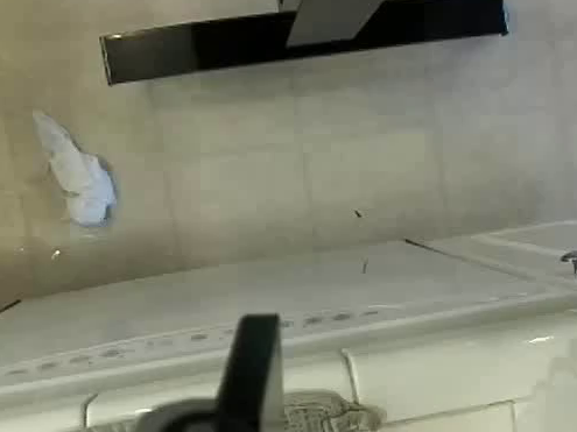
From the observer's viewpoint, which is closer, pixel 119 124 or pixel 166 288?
pixel 166 288

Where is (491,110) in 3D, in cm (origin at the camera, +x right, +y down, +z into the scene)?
(33.8, -17.6, 140.7)

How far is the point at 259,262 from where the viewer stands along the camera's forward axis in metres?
1.33

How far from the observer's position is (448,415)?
0.51m

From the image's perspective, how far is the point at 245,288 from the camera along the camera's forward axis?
96.1cm

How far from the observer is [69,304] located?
3.750 feet

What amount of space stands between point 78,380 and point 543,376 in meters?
0.30

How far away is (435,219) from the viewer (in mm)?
1407

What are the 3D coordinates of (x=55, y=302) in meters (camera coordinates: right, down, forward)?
(-0.327, 0.123, 1.237)

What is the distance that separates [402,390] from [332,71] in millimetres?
954

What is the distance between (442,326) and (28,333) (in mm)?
491

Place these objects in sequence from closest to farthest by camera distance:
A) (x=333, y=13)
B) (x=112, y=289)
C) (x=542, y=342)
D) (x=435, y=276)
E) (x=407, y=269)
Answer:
1. (x=542, y=342)
2. (x=435, y=276)
3. (x=407, y=269)
4. (x=333, y=13)
5. (x=112, y=289)

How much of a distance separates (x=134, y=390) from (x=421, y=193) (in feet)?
3.11

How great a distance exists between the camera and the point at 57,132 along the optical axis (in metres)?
1.39

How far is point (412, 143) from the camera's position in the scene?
4.608 ft

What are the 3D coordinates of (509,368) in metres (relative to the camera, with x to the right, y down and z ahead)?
(0.135, 0.093, 0.511)

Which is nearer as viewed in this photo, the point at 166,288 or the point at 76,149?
the point at 166,288

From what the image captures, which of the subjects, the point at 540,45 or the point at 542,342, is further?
the point at 540,45

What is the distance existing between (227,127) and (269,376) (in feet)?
4.19

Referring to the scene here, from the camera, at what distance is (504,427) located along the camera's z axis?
51.2 cm

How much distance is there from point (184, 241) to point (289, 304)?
2.176 ft

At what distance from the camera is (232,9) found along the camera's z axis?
139.5cm

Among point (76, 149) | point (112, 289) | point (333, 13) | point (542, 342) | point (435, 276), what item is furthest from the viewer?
point (76, 149)
